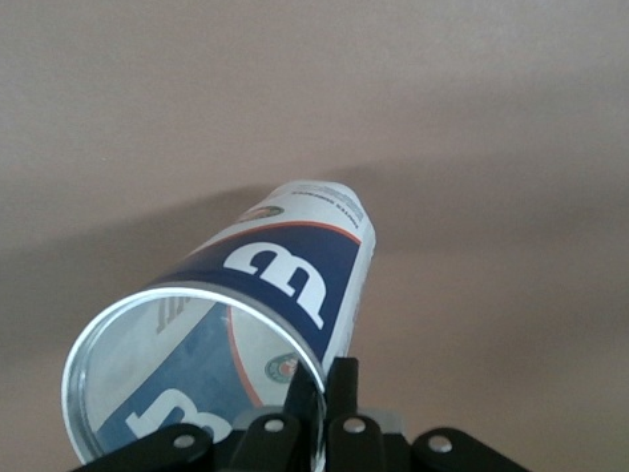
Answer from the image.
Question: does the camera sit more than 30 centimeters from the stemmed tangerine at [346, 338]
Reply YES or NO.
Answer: Stemmed tangerine not found

